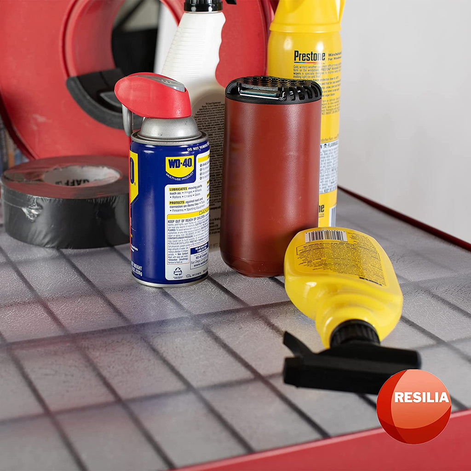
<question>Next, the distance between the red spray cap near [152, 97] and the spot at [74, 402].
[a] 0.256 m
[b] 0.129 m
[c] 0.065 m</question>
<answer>a</answer>
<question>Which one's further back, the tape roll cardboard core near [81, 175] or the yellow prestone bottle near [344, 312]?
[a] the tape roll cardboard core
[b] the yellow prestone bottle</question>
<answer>a</answer>
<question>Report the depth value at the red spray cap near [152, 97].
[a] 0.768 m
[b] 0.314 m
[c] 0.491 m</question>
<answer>a</answer>
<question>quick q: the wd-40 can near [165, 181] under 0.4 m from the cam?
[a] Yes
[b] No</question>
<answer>b</answer>
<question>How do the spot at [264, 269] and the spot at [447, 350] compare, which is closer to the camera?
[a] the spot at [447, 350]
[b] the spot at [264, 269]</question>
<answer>a</answer>
